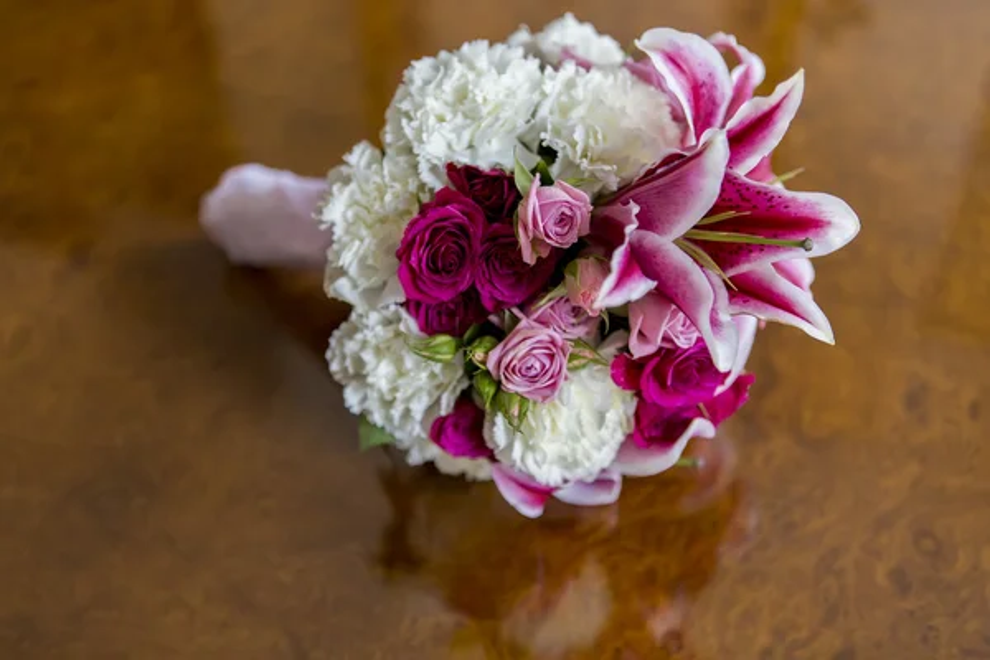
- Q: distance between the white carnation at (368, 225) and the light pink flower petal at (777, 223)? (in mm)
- About 186 millimeters, straight-line.
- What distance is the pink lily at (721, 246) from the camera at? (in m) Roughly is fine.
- Roughly 0.71 meters.
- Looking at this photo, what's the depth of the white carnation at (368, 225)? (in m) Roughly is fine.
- About 0.76 meters.
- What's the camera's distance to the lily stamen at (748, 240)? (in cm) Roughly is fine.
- It's roughly 69 centimeters from the lens.
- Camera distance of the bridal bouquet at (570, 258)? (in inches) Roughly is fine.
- 29 inches.
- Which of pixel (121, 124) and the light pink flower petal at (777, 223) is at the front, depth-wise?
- Closer: the light pink flower petal at (777, 223)
